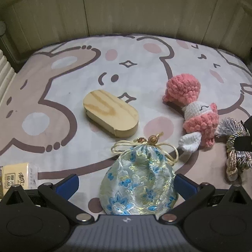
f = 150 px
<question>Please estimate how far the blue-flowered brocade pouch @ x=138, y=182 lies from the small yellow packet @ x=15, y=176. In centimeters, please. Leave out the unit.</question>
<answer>16.9</answer>
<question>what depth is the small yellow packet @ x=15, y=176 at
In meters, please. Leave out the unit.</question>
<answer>0.150</answer>
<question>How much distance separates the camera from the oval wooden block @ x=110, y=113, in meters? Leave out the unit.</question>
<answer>0.200</answer>
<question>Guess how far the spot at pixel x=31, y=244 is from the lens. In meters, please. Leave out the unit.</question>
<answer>0.031</answer>
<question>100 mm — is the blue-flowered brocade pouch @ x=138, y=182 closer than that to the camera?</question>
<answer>no</answer>
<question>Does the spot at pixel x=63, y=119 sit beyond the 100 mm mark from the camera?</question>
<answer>yes</answer>
